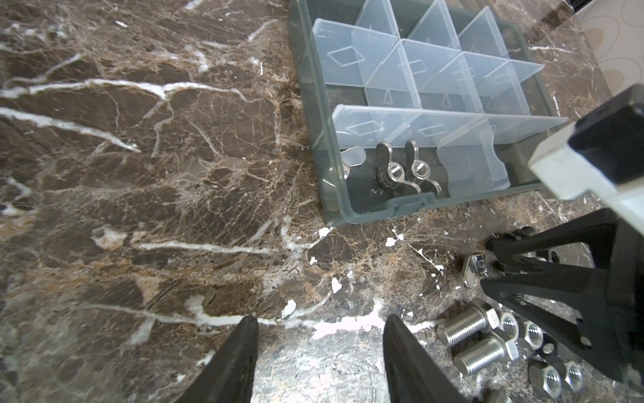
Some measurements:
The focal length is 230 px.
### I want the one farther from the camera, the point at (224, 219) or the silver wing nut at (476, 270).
The silver wing nut at (476, 270) is further.

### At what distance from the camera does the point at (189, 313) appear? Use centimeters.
14.0 centimetres or so.

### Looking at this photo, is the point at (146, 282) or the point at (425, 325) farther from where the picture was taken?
The point at (425, 325), it's more distant.

